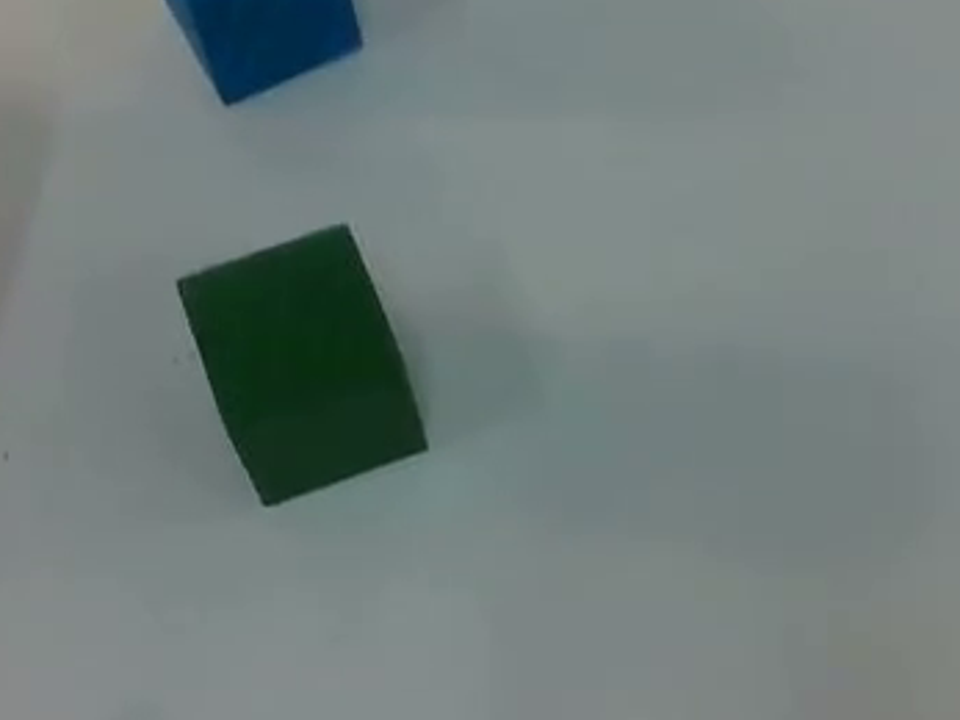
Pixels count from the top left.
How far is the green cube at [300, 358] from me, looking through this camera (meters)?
Roughly 0.433 meters from the viewpoint.
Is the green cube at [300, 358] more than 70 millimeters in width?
no
